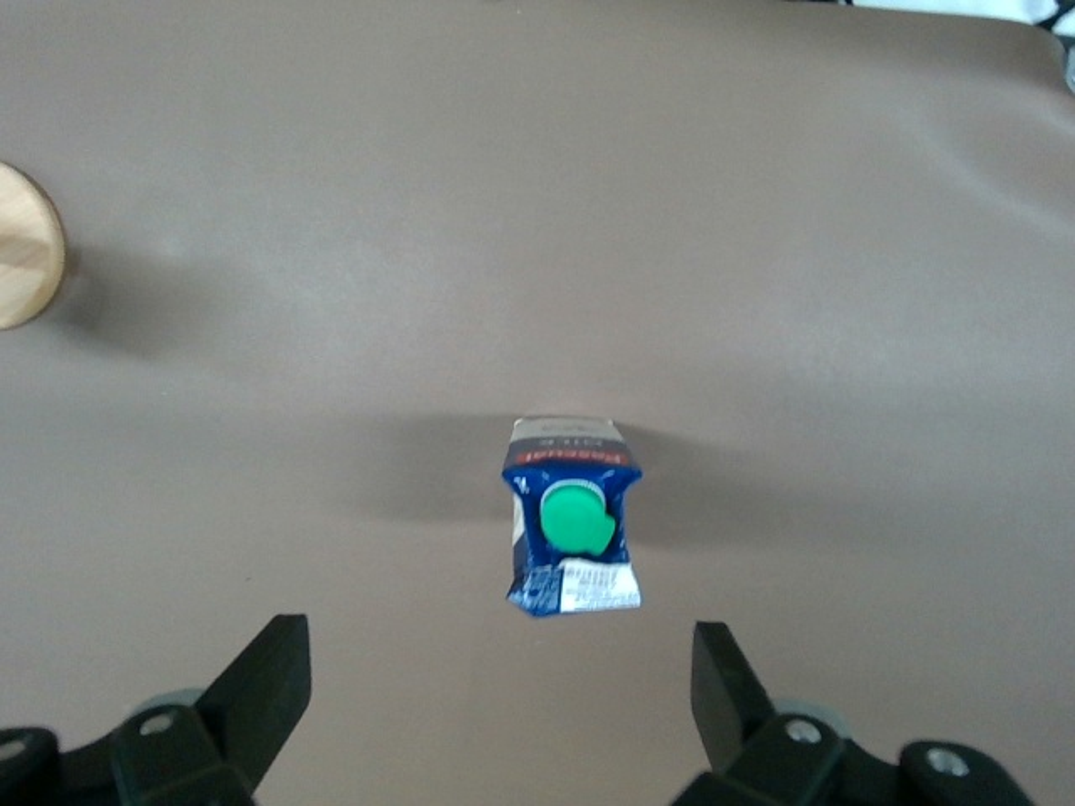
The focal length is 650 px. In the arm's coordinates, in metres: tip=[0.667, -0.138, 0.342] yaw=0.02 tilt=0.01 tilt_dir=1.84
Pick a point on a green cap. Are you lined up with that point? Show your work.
Green cap: pixel (576, 524)
Going straight down, the gripper lands at: (523, 512)
Error right in the image ≈ 0.026 m
Error up in the image ≈ -0.005 m
Image right, in the arm's axes = (cos(yaw), sin(yaw)) = (cos(0.02), sin(0.02)) = (1.000, 0.020)
Image up, in the arm's axes = (-sin(yaw), cos(yaw)) = (-0.020, 1.000)
Move = error right × image right + error up × image up = 0.026 × (1.000, 0.020) + (-0.005) × (-0.020, 1.000) = (0.026, -0.004) m
Goal = tip + move = (0.667, -0.138) + (0.026, -0.004) = (0.693, -0.142) m
Distance to move = √(0.026² + (-0.004)²) = 0.026 m
Lined up (within 0.02 m)? 0.026 ≥ 0.02, so no
